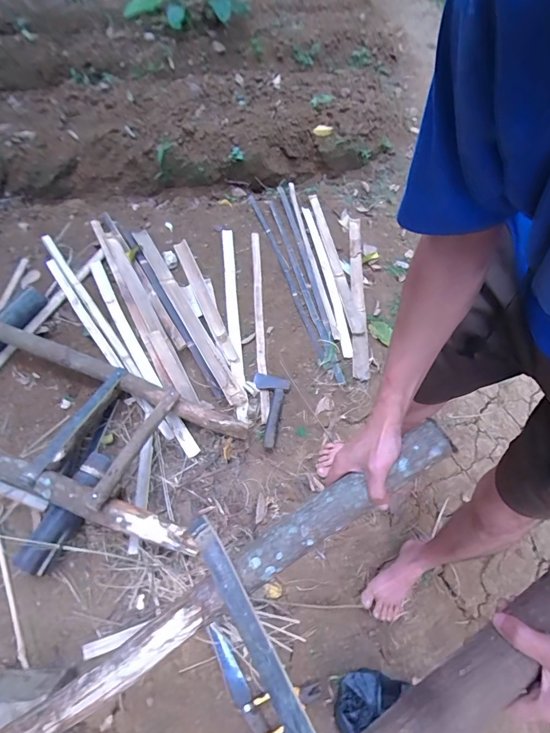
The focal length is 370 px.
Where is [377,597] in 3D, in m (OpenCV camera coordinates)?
(0.259, 0.582, 0.939)

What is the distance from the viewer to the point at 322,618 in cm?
95.1

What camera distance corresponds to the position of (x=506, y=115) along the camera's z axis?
8.75 inches

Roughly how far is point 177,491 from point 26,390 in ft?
2.111

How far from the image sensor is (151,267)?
62.17 inches

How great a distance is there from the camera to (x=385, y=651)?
3.018ft

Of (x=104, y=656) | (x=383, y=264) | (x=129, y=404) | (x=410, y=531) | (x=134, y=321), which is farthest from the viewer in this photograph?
(x=383, y=264)

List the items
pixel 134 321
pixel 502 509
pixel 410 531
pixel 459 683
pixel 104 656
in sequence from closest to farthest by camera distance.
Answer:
pixel 459 683 → pixel 502 509 → pixel 104 656 → pixel 410 531 → pixel 134 321

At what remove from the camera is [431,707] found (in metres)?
0.386

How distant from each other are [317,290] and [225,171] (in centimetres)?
129.6

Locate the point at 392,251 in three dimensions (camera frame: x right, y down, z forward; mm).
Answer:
(552, -539, 1744)

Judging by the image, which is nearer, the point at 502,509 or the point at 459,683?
the point at 459,683

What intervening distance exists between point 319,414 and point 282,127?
2.004 metres

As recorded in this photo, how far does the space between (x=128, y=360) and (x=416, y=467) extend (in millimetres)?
1112

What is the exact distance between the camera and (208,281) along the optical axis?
1565mm

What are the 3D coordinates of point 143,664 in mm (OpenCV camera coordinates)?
(-176, 401, 499)

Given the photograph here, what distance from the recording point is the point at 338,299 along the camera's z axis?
4.944 ft

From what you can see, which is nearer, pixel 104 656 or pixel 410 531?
pixel 104 656

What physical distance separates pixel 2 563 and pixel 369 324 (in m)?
1.355

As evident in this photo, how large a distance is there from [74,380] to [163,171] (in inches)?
65.45

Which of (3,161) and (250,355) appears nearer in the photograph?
(250,355)

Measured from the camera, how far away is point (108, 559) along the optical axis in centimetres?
99.0

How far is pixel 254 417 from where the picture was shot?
48.22 inches
